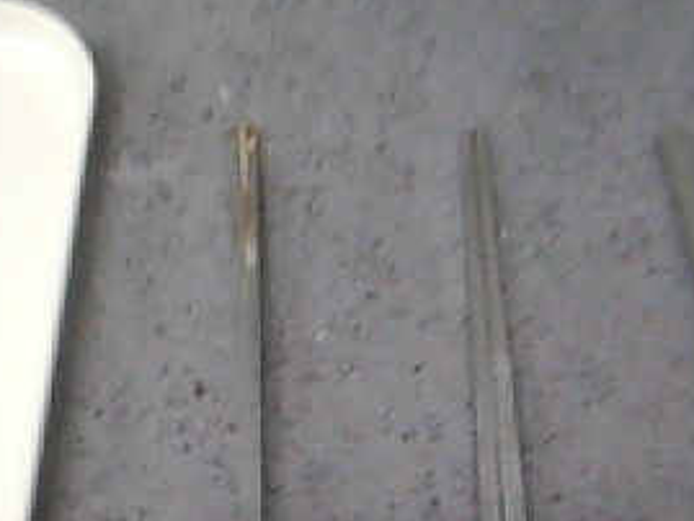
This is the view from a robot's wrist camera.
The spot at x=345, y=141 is 0.000m above the table.
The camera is 0.302m above the table.
